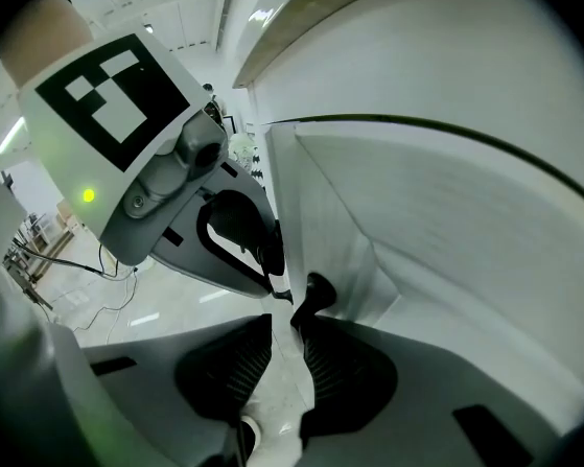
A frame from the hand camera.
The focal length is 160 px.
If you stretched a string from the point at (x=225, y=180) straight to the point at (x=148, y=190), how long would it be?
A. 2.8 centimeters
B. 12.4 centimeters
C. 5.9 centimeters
C
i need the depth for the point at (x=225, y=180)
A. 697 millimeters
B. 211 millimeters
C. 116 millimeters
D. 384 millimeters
C
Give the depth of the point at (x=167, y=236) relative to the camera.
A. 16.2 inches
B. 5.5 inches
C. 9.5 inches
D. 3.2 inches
D
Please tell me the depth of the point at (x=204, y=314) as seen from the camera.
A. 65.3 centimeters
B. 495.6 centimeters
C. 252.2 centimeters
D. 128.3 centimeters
A
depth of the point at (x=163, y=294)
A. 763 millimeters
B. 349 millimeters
A
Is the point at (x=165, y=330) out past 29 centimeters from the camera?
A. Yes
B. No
A
